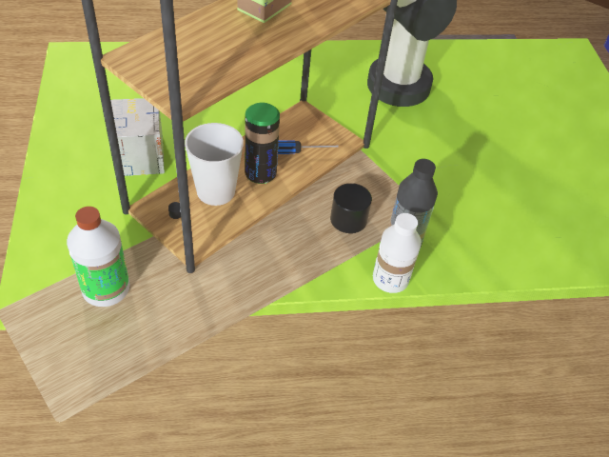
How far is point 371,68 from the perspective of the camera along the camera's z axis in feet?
4.366

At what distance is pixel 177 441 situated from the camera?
1843mm

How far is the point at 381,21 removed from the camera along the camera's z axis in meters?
3.155

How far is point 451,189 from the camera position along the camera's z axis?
118.7cm

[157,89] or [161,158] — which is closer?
[157,89]

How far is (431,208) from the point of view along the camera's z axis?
1.022 meters

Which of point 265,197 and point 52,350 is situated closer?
point 52,350

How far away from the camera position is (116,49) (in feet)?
2.928

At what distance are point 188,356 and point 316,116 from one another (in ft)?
3.261

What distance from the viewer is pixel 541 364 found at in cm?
207.1

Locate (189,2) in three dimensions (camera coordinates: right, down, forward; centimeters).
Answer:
(-51.4, -101.4, 314.5)

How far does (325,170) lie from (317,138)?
0.262 feet

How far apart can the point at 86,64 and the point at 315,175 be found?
0.513 m

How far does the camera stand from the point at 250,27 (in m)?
0.945

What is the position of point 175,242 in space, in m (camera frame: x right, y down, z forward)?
(-0.195, 0.021, 1.062)

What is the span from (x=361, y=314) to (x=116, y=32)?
167.3 centimetres

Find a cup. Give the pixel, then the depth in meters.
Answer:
[218, 173], 1.048 meters

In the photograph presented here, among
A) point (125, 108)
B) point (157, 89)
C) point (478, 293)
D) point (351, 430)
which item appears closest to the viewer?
point (157, 89)

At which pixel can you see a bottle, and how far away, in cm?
[98, 258], 90.8 cm
